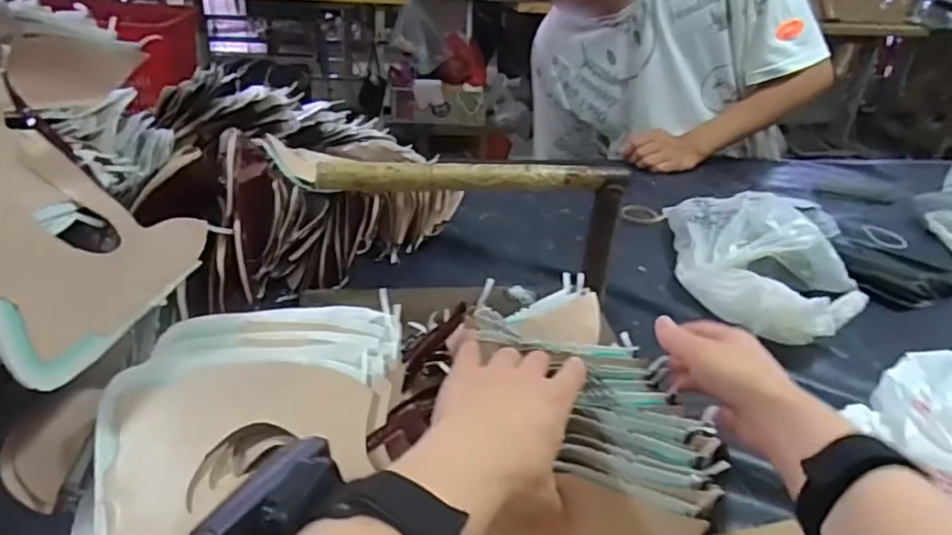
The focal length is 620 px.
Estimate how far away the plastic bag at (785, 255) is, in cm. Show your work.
Edges: (677, 280), (855, 280)
Actual span ≈ 19.7 cm
Apparent span = 855 − 677 = 178 px
Distance = focal length × actual span / apparent span = 620 × 19.7 / 178 = 68.6 cm
